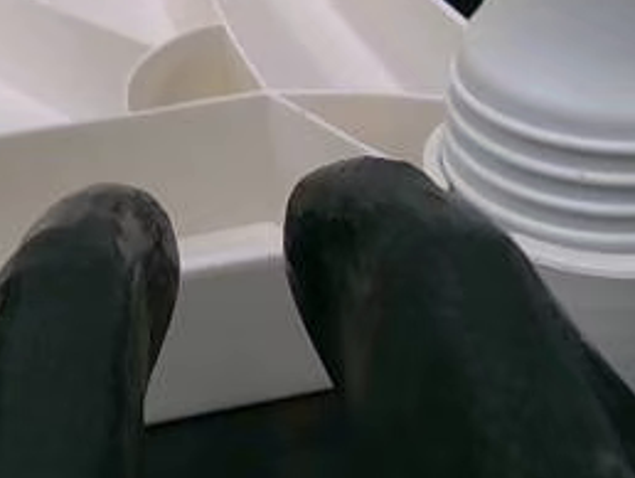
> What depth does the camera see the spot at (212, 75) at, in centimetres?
~22.7 centimetres
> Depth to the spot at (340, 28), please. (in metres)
~0.298 metres
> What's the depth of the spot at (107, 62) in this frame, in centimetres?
~24.7 centimetres
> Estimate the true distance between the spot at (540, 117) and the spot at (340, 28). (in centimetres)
~14.4 centimetres
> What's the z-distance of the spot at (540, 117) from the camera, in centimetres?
~16.3 centimetres
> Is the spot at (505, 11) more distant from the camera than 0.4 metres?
no
